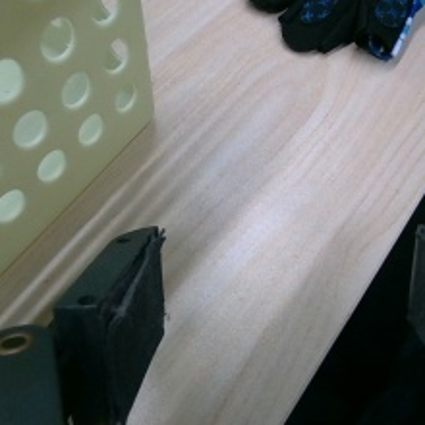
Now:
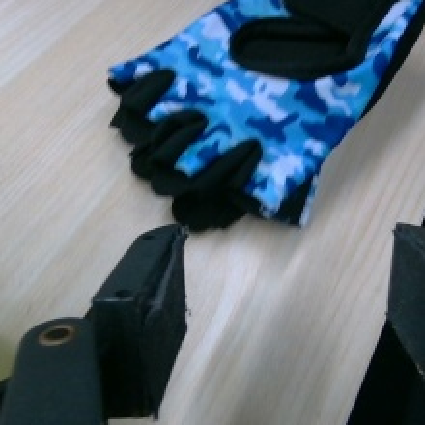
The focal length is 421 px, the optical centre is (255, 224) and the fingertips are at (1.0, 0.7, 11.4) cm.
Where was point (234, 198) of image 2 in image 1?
[340, 25]
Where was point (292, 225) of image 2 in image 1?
[384, 55]
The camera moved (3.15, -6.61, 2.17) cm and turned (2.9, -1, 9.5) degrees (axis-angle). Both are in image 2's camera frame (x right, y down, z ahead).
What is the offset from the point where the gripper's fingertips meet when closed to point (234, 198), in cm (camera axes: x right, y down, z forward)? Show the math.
Match in image 1: (340, 25)
Lens distortion: small
Without the rotation = (340, 25) rotated by (-2.9, 1, -9.5) degrees = (314, 38)
Shift in y = 38 - 198 = -160 px
Pixels from centre = 38 - 224 = -186 px
Depth = (focal length * move down - pixels from centre * move ahead) / shift = (421 * (-6.61) - (-186) * 2.17) / (-160) = (-2782.81 - (-403.62)) / (-160) = -2379.19 / (-160) = 14.9 cm
Right of the camera = (x - centre x) * depth / focal length = (234 - 255) * 14.9 / 421 = -0.7 cm
Down from the camera = (y - centre y) * depth / focal length = (198 - 224) * 14.9 / 421 = -0.9 cm
From the fingertips = (right, down, depth) - fingertips = (-0.7, -0.9, 14.9) - (1.0, 0.7, 11.4) = (-1.7, -1.6, 3.5) cm
Between the fingers? no
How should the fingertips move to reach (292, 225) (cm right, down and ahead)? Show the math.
Match in image 1: (384, 55)
Lens distortion: small
Without the rotation = (384, 55) rotated by (-2.9, 1, -9.5) degrees = (362, 59)
Shift in y = 59 - 225 = -166 px
Pixels from centre = 59 - 224 = -165 px
Depth = (focal length * move down - pixels from centre * move ahead) / shift = (421 * (-6.61) - (-165) * 2.17) / (-166) = (-2782.81 - (-358.05)) / (-166) = -2424.76 / (-166) = 14.6 cm
Right of the camera = (x - centre x) * depth / focal length = (292 - 255) * 14.6 / 421 = 1.3 cm
Down from the camera = (y - centre y) * depth / focal length = (225 - 224) * 14.6 / 421 = 0.0 cm
From the fingertips = (right, down, depth) - fingertips = (1.3, 0.0, 14.6) - (1.0, 0.7, 11.4) = (0.3, -0.7, 3.2) cm
Between the fingers? no
